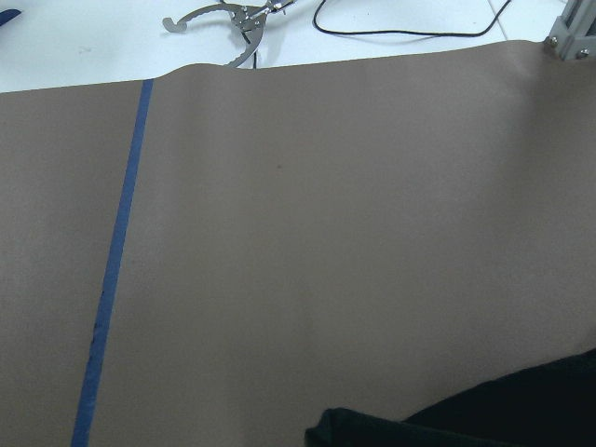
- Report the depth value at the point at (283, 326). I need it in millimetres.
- 278 mm or so.
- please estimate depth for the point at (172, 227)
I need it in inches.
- The camera is 12.7 in from the point at (172, 227).
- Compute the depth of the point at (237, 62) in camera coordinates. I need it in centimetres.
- Maybe 53.8 cm.
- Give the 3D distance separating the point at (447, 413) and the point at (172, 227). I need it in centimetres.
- I'd say 22.0 cm.
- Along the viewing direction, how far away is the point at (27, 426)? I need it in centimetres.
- It's 25.8 cm away.
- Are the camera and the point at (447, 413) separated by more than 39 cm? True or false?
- False
